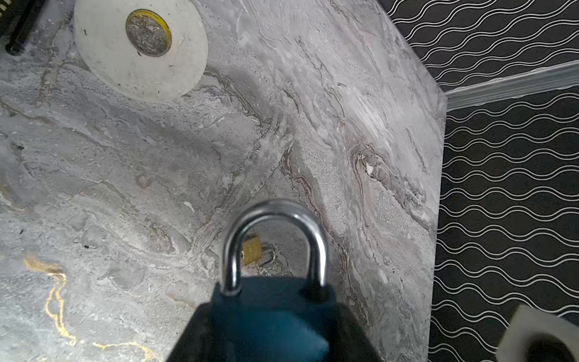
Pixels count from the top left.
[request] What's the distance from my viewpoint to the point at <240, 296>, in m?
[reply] 0.085
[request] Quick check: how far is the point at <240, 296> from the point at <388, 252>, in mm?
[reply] 501
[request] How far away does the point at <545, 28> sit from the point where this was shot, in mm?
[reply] 572
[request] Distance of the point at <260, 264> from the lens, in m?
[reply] 0.347
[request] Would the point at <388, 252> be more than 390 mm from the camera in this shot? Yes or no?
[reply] Yes.
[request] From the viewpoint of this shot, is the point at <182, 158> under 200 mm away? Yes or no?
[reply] No.
